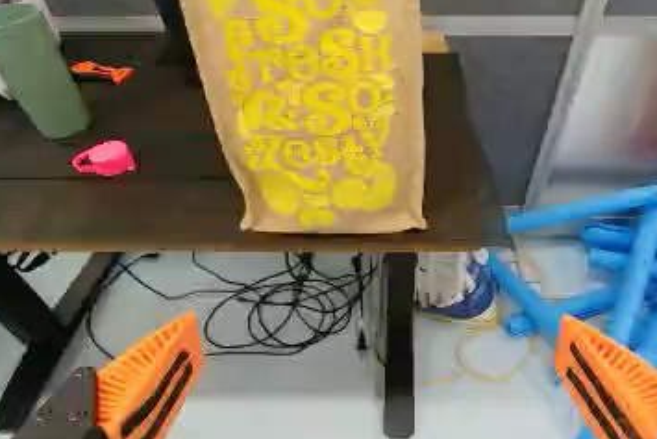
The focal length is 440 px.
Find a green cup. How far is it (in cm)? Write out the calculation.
Position in the image: (15, 34)
Edges: (8, 86), (57, 53)
Apparent size = √((57 − 8)² + (86 − 53)²) = 59 px
True size ≈ 7.8 cm
Distance = focal length × true size / apparent size = 440 × 7.8 / 59 = 58.2 cm
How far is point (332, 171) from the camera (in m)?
0.46
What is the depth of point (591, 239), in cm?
126.4
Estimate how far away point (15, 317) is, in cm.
99.8
